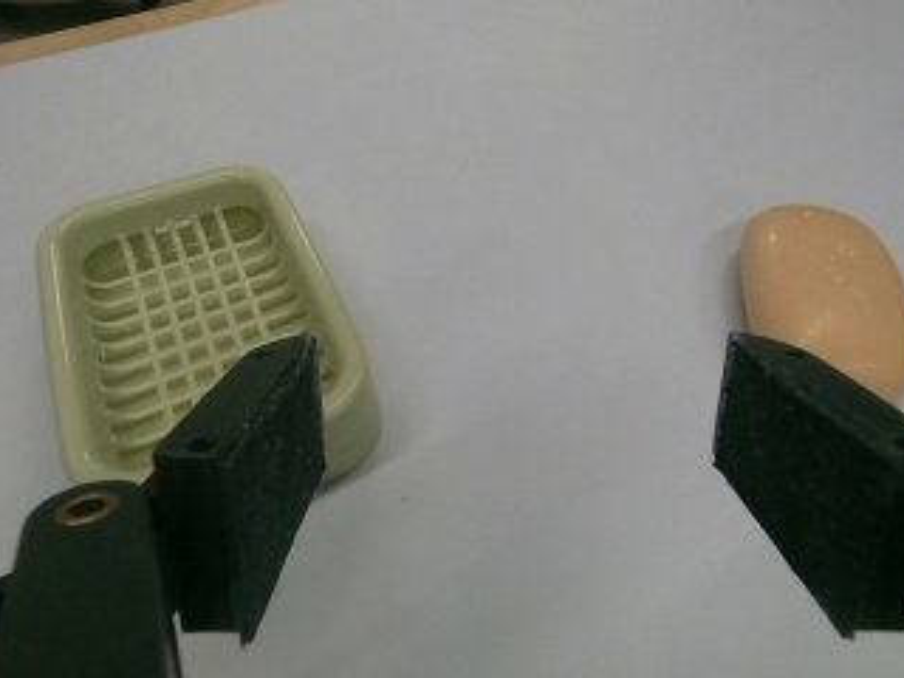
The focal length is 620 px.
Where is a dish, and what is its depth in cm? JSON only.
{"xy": [199, 326], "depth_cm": 20.7}
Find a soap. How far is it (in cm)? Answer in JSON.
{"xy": [831, 292], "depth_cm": 21.2}
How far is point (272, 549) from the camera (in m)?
0.079
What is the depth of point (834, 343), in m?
0.202
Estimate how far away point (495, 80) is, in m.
0.331
